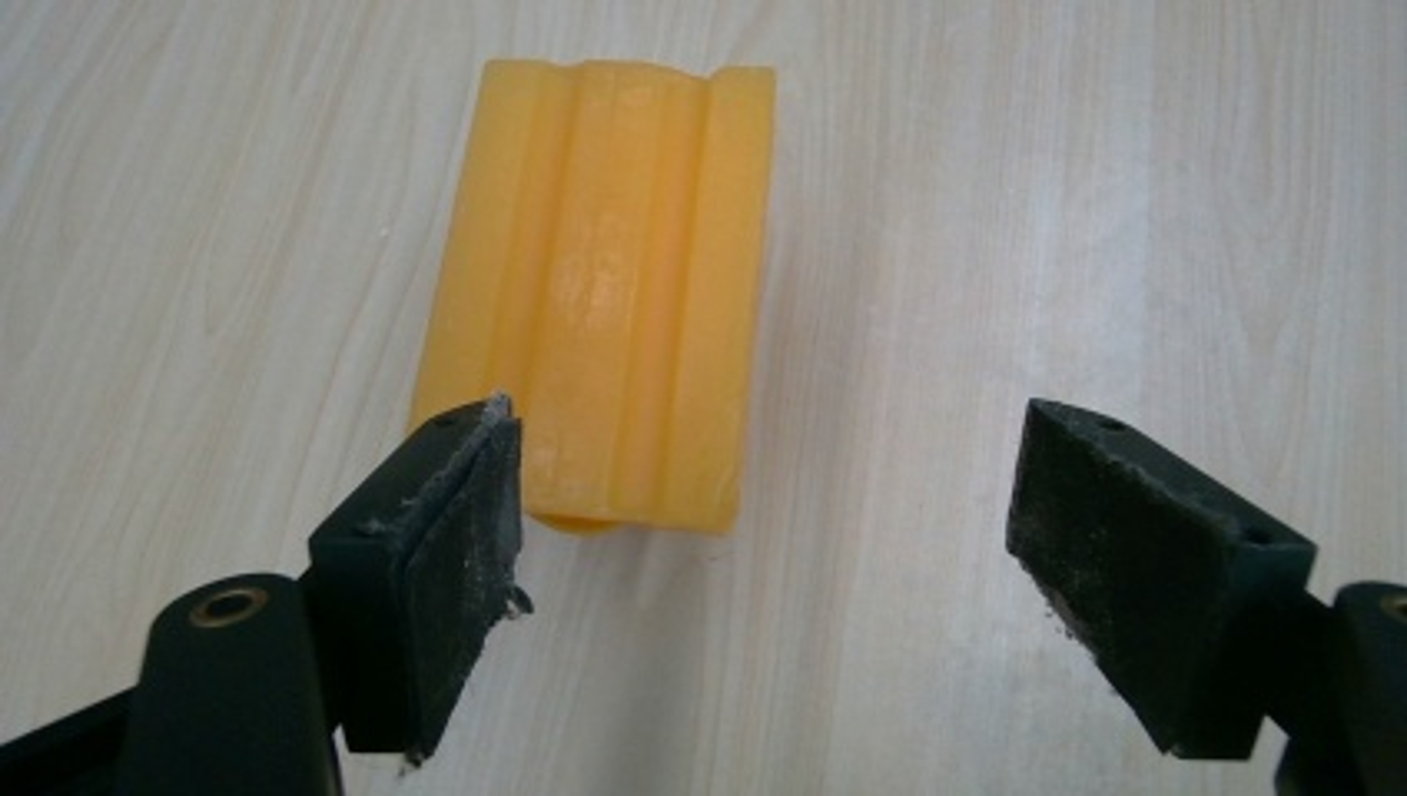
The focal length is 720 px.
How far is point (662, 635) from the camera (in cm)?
21.8
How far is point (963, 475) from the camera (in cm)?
22.4
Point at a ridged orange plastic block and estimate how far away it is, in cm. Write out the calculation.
Pixel: (592, 320)
Endpoints: (442, 277), (756, 307)
Span in the image = sqrt((756 - 442)^2 + (307 - 277)^2) = 315 px
Actual span: about 6.9 cm
Depth = focal length * actual span / span in the image = 720 * 6.9 / 315 = 15.8 cm
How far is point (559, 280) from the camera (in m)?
0.155
